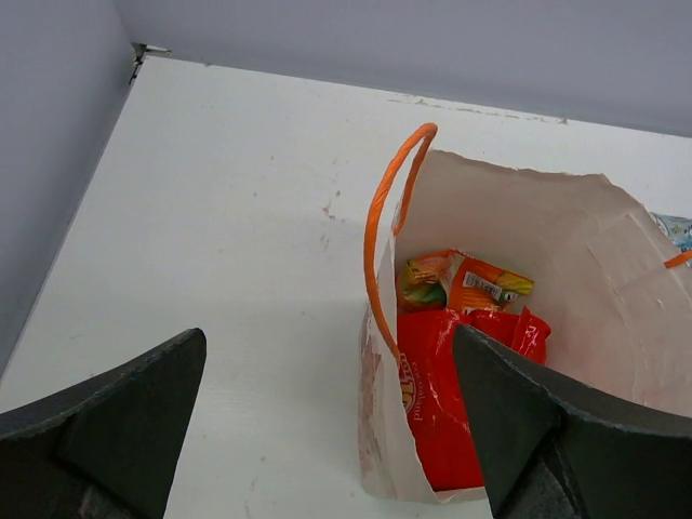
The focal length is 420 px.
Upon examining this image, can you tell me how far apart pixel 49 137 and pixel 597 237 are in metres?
0.580

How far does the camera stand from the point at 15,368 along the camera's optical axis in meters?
0.419

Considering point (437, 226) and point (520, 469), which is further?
point (437, 226)

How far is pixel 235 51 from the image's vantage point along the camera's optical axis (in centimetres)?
64.1

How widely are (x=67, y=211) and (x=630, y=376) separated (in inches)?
24.03

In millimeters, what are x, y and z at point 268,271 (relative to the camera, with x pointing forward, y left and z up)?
(496, 99, -10)

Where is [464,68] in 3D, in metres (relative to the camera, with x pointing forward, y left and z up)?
(0.637, -0.170, 0.296)

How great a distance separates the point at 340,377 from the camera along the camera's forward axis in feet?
1.481

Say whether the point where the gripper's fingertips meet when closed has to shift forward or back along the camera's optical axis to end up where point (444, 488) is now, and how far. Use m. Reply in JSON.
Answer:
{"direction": "forward", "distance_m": 0.133}

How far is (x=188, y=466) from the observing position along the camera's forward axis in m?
0.399

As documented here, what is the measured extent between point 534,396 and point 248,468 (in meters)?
0.387

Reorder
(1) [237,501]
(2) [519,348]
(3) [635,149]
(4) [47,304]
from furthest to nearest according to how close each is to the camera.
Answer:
(3) [635,149] > (4) [47,304] > (1) [237,501] > (2) [519,348]

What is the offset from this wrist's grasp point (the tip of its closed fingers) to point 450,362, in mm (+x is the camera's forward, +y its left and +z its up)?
(163, -80, -49)

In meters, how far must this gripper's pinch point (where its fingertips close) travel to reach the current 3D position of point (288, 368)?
0.320

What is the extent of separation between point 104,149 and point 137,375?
1.866 feet

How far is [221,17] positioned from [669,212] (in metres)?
0.708

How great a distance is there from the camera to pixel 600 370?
301mm

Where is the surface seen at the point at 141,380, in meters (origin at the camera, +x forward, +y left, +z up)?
(0.100, 0.051, -0.028)

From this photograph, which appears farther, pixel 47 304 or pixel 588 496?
pixel 47 304

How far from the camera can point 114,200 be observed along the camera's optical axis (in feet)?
1.684

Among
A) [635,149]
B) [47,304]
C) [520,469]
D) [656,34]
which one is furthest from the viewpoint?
[635,149]

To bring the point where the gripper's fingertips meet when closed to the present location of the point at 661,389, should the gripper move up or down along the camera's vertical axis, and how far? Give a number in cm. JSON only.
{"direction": "down", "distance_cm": 5.1}

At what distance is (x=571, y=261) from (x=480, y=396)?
0.250m

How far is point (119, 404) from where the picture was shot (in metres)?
0.091

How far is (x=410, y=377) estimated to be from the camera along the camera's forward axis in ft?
1.035

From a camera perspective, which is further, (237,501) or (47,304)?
(47,304)

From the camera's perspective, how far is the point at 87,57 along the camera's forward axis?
54.3 centimetres
